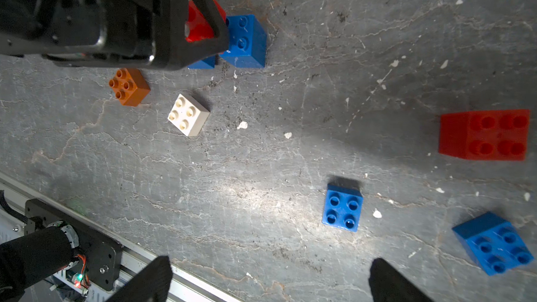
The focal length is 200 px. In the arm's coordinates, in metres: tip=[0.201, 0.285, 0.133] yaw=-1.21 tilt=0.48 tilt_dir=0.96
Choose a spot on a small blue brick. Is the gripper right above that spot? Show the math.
Small blue brick: pixel (496, 249)
Where the gripper would land: (307, 193)
Error right in the image ≈ 0.148 m
Error up in the image ≈ -0.024 m
Image right, in the arm's axes = (cos(yaw), sin(yaw)) = (cos(-1.21), sin(-1.21)) = (0.353, -0.936)
Image up, in the arm's axes = (-sin(yaw), cos(yaw)) = (0.936, 0.353)
Move = error right × image right + error up × image up = 0.148 × (0.353, -0.936) + (-0.024) × (0.936, 0.353) = (0.030, -0.147) m
Goal = tip + move = (0.201, 0.285) + (0.030, -0.147) = (0.231, 0.138) m
Length of the move = √(0.030² + (-0.147)²) = 0.150 m
Lined up (within 0.02 m)? 0.150 ≥ 0.02, so no
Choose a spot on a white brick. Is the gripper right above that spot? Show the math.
White brick: pixel (187, 116)
Where the gripper would land: (307, 193)
Error right in the image ≈ -0.125 m
Error up in the image ≈ 0.074 m
Image right, in the arm's axes = (cos(yaw), sin(yaw)) = (cos(-1.21), sin(-1.21)) = (0.353, -0.936)
Image up, in the arm's axes = (-sin(yaw), cos(yaw)) = (0.936, 0.353)
Move = error right × image right + error up × image up = -0.125 × (0.353, -0.936) + 0.074 × (0.936, 0.353) = (0.025, 0.143) m
Goal = tip + move = (0.201, 0.285) + (0.025, 0.143) = (0.226, 0.428) m
Length of the move = √(0.025² + 0.143²) = 0.145 m
Lined up (within 0.02 m)? 0.145 ≥ 0.02, so no
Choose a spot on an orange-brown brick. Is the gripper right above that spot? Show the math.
Orange-brown brick: pixel (129, 85)
Where the gripper would land: (307, 193)
Error right in the image ≈ -0.201 m
Error up in the image ≈ 0.109 m
Image right, in the arm's axes = (cos(yaw), sin(yaw)) = (cos(-1.21), sin(-1.21)) = (0.353, -0.936)
Image up, in the arm's axes = (-sin(yaw), cos(yaw)) = (0.936, 0.353)
Move = error right × image right + error up × image up = -0.201 × (0.353, -0.936) + 0.109 × (0.936, 0.353) = (0.031, 0.227) m
Goal = tip + move = (0.201, 0.285) + (0.031, 0.227) = (0.232, 0.512) m
Length of the move = √(0.031² + 0.227²) = 0.229 m
Lined up (within 0.02 m)? 0.229 ≥ 0.02, so no
